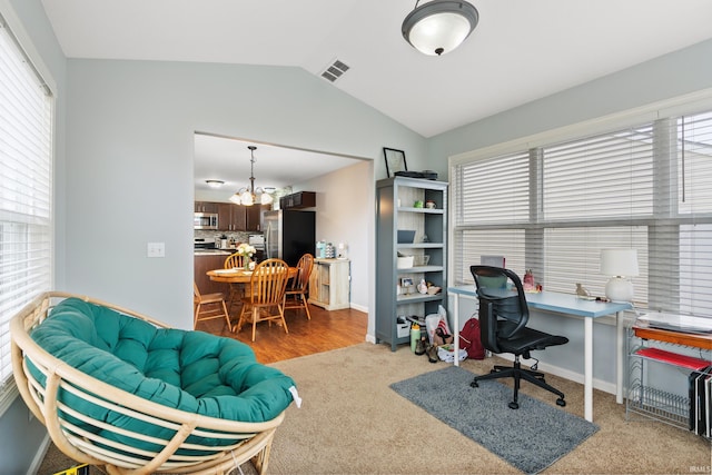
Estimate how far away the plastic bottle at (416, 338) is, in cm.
351.2
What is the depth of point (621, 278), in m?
2.34
